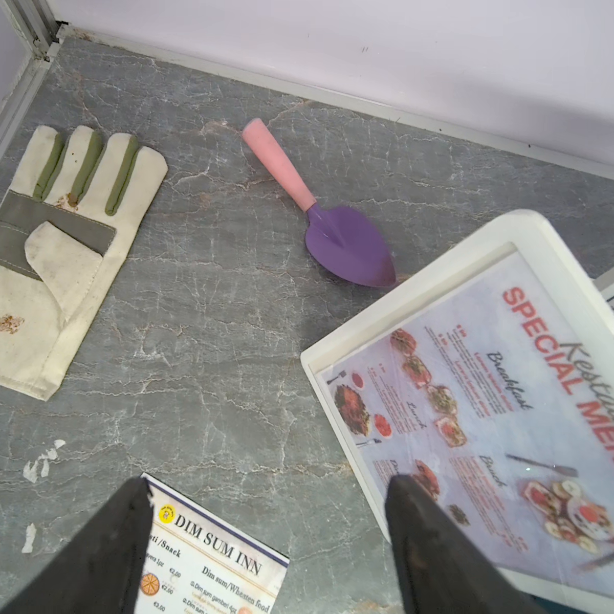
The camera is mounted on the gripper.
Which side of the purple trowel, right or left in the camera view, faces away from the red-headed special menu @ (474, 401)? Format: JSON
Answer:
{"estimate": "left"}
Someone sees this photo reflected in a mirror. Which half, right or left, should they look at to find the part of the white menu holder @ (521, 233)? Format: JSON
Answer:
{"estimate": "left"}
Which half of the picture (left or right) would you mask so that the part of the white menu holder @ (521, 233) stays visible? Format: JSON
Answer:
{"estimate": "left"}
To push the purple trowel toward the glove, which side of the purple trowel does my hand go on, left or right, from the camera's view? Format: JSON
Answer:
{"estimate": "right"}
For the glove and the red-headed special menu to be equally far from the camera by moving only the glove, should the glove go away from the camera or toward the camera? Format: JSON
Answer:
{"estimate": "toward the camera"}
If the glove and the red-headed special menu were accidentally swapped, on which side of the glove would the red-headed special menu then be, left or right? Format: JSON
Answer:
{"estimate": "left"}
